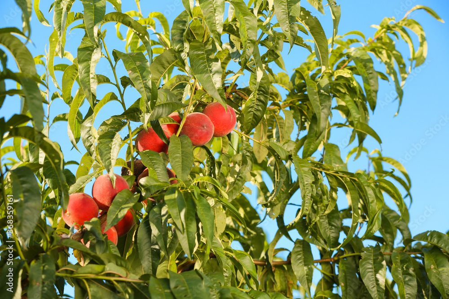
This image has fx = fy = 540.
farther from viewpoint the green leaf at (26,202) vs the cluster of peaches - the cluster of peaches
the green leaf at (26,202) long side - 12.1 cm
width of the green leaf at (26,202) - 4.0 cm
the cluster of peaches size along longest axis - 42.5 cm
